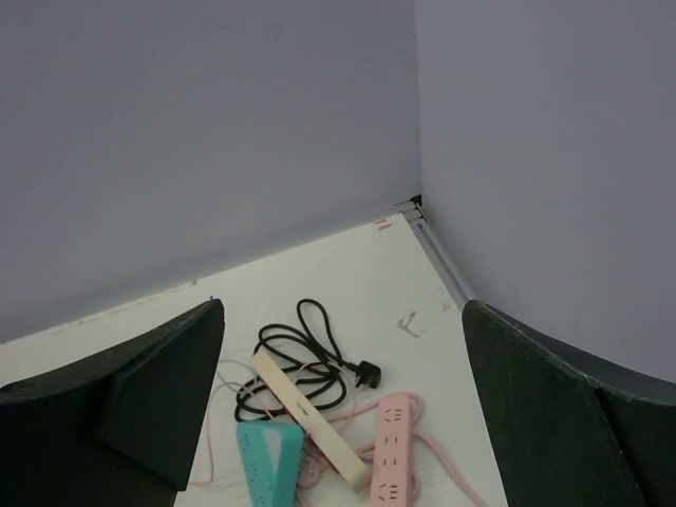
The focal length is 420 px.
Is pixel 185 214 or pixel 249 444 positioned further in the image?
pixel 185 214

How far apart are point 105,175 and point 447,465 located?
0.668 metres

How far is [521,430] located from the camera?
10.1 cm

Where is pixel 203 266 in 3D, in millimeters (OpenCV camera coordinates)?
(-290, 13, 842)

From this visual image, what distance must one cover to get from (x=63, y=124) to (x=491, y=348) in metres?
0.683

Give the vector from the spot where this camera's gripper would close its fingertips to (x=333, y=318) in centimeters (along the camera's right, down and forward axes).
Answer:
(-2.2, 8.3, 56.9)

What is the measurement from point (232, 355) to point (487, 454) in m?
0.420

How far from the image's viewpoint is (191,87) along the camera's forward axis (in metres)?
0.604

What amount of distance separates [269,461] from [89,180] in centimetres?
51.3

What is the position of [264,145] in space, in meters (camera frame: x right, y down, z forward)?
(-0.139, -0.195, 0.705)

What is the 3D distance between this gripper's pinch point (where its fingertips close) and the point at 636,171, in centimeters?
31.1

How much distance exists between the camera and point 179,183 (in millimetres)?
707

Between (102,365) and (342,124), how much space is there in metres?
0.687

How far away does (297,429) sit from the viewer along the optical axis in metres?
0.514

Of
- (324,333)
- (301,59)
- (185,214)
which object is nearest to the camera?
(301,59)

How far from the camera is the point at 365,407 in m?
0.603

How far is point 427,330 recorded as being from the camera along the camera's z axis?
2.217ft

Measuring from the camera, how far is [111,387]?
0.246 ft

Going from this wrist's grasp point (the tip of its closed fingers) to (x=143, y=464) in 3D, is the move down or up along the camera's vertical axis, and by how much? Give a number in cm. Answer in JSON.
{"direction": "down", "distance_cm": 2.6}

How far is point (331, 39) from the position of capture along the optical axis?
0.615 m

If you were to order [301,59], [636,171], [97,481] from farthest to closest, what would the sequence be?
[301,59] > [636,171] > [97,481]

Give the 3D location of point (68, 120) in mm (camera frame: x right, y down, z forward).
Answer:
(-398, -199, 587)

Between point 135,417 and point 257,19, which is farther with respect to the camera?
point 257,19

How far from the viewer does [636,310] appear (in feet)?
1.236

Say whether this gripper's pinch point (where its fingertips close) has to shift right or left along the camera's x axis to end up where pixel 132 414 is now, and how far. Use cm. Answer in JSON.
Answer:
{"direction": "left", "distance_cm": 4.2}

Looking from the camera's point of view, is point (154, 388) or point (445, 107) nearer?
point (154, 388)

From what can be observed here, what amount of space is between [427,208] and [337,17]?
16.21 inches
